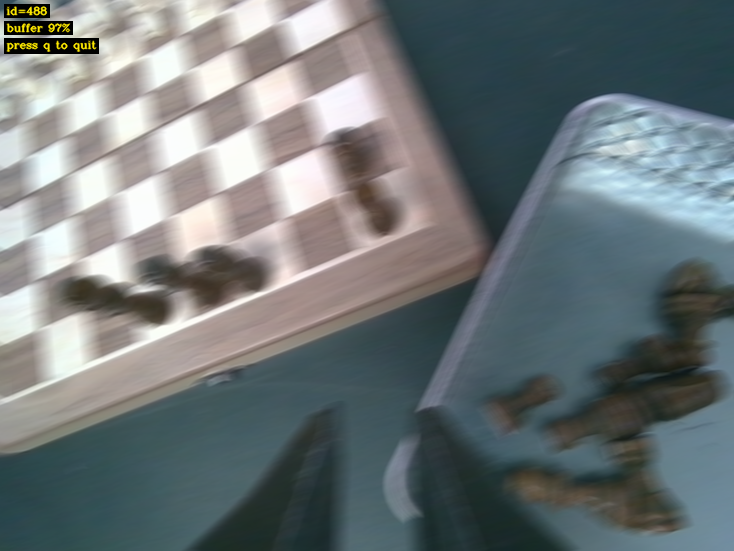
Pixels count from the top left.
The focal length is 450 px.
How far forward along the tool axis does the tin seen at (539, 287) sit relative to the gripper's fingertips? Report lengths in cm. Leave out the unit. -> 10.9
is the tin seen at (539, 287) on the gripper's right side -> yes
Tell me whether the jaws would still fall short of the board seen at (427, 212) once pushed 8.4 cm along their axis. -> yes
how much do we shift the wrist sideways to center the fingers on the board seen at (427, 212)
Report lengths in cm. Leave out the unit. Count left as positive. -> -2.4
